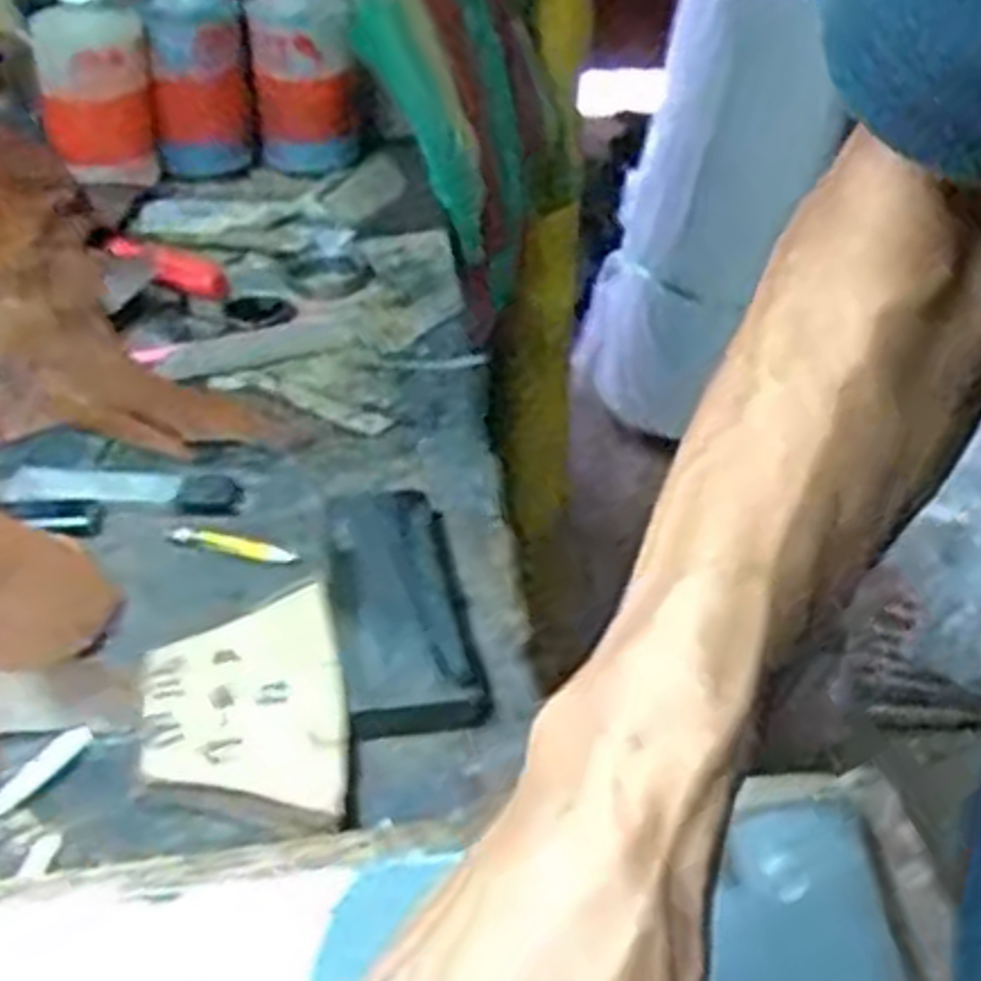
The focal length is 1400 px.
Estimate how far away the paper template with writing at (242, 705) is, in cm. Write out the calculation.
Edges: (311, 581), (313, 827)
Physical span: about 9.6 cm
Apparent span = sqrt((313 - 311)^2 + (827 - 581)^2) = 246 px
Distance from the camera = focal length * physical span / apparent span = 1400 * 9.6 / 246 = 54.6 cm
